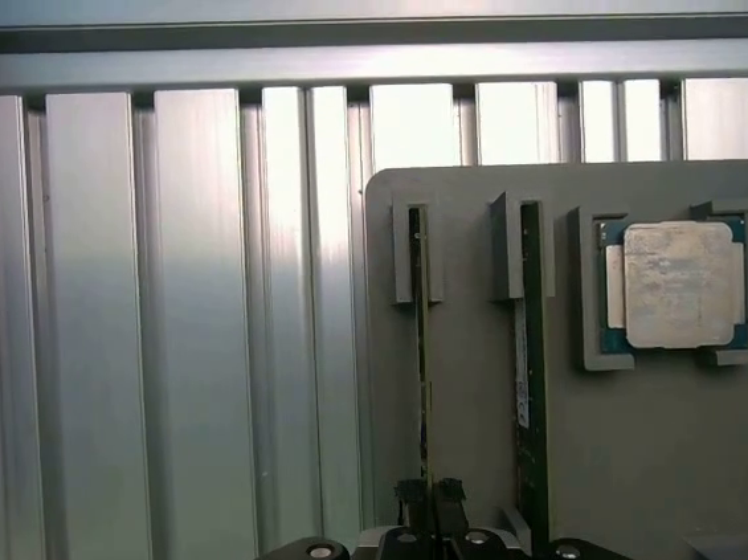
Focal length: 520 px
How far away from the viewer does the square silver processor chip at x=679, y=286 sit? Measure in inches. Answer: Roughly 6.9 in from the viewpoint.
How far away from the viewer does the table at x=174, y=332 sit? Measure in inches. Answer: Roughly 7.6 in from the viewpoint.
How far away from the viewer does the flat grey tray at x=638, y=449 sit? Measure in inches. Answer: Roughly 7.4 in from the viewpoint.
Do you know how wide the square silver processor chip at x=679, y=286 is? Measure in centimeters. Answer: I'd put it at 4.0 cm.
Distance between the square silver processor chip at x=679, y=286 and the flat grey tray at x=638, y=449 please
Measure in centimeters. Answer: Estimated: 6.0 cm.
